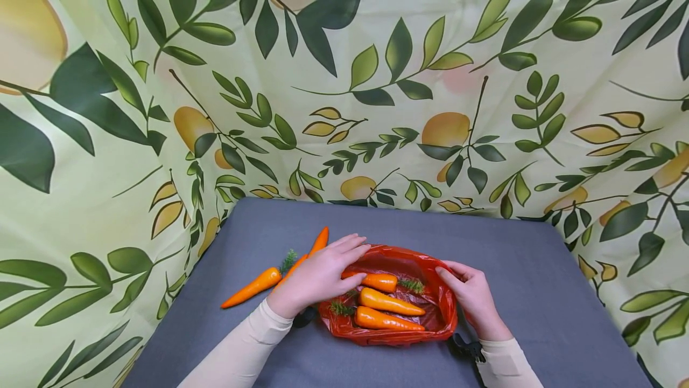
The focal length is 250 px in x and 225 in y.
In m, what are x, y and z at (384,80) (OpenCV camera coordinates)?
(0.080, -0.242, 0.478)

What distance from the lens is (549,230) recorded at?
73.5cm

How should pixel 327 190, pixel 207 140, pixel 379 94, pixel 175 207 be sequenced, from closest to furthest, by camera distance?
1. pixel 175 207
2. pixel 379 94
3. pixel 207 140
4. pixel 327 190

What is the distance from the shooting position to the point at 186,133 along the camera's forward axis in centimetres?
57.2

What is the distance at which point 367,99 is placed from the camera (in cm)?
51.7

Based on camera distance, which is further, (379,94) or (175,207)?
(379,94)

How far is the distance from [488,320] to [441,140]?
0.407 metres

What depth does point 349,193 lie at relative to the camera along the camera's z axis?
30.96 inches

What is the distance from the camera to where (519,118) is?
0.539m

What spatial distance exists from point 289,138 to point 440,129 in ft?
1.160

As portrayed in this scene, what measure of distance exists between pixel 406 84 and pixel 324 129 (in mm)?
206

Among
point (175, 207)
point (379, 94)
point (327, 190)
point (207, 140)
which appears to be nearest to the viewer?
point (175, 207)

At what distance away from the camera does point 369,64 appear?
45.6cm

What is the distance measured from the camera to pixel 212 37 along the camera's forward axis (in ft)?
1.446

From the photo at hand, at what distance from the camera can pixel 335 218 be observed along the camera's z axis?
0.783 meters

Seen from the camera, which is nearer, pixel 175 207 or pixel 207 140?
pixel 175 207

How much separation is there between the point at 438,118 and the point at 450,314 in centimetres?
43.7

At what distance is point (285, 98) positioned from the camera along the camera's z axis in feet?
1.723

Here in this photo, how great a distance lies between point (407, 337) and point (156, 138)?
23.66 inches

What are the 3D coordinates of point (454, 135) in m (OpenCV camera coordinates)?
(0.246, -0.145, 0.548)

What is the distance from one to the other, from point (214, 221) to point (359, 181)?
0.414m

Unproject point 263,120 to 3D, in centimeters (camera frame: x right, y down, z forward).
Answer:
(-18.4, -19.2, 57.9)

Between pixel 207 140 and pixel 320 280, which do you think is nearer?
pixel 320 280
